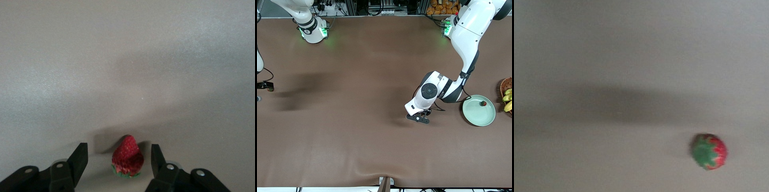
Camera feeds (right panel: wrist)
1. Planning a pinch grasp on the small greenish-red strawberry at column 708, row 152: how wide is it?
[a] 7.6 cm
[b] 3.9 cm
[b]
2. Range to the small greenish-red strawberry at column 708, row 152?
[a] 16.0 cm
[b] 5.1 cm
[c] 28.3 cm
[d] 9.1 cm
[c]
